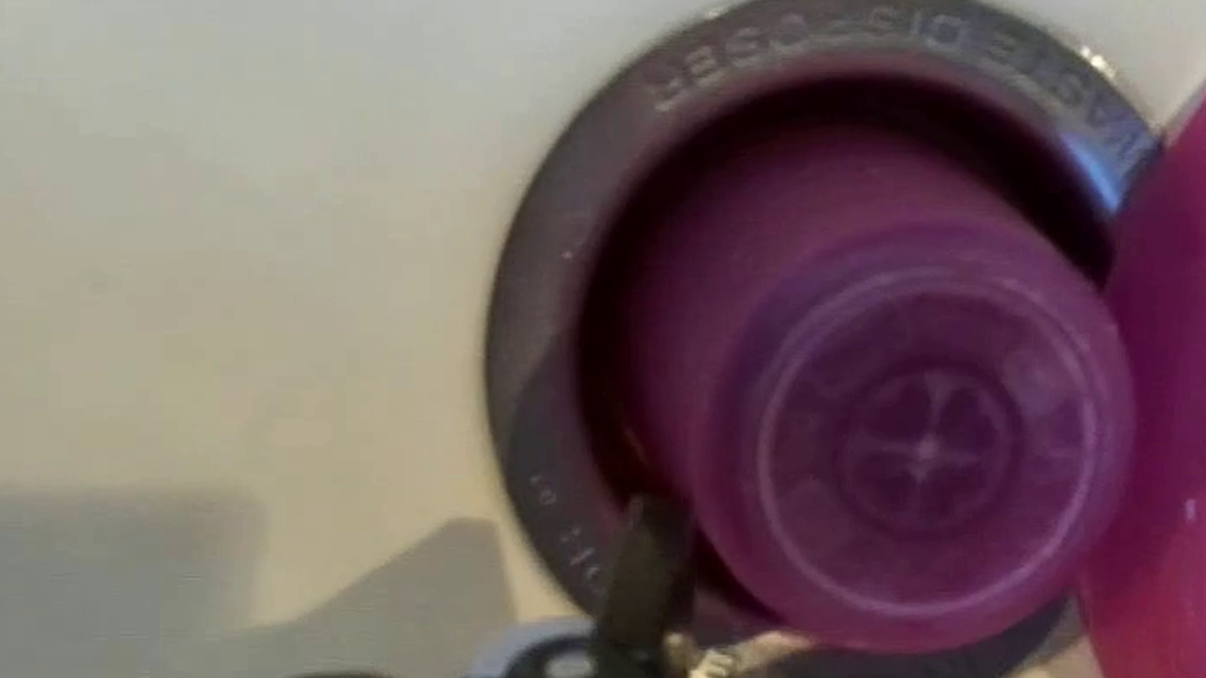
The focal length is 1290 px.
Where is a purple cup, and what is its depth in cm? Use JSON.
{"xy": [878, 383], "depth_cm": 15.5}
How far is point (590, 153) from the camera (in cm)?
18.3
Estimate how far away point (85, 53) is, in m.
0.17
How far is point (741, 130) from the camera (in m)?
0.19
